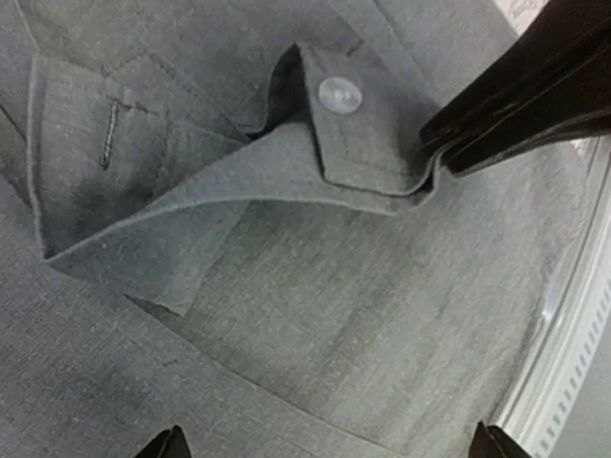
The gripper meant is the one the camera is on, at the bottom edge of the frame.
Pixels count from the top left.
Robot, how far up or down in your own frame do you need to shift to line up with the button seen at <339, 95>? Round it.
Answer:
Seen from the wrist camera, the button seen at <339, 95> sits off the gripper axis vertically, at 7 cm up.
How far away from the fingertips is the pinched grey cloth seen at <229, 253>? Round it.
Answer:
The gap between the jaw tips and the pinched grey cloth is about 8 cm.
What is the depth gap between the gripper fingertips and the button seen at <339, 95>, along the approach direction only? Round it.
Answer:
The approach-axis offset between the TCP and the button seen at <339, 95> is 6 cm.
